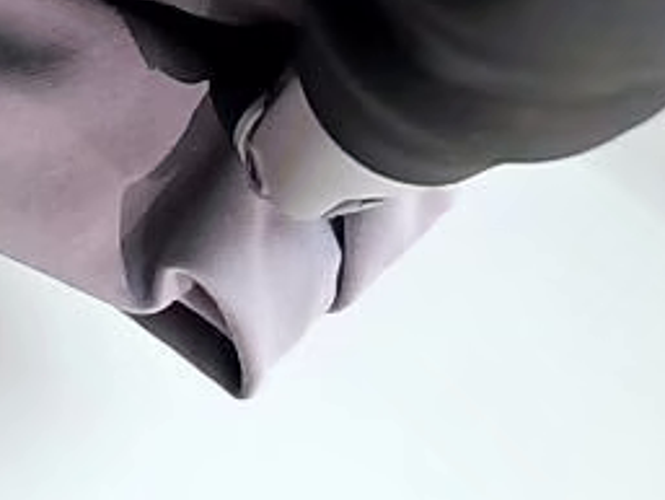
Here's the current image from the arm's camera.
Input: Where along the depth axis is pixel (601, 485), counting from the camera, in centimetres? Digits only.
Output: 59.8
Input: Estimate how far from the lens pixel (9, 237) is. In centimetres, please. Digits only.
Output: 11.9
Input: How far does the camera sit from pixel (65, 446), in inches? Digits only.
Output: 16.3
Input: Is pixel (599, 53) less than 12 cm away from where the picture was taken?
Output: yes
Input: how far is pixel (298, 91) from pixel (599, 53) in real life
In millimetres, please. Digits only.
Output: 39
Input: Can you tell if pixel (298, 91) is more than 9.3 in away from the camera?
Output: no
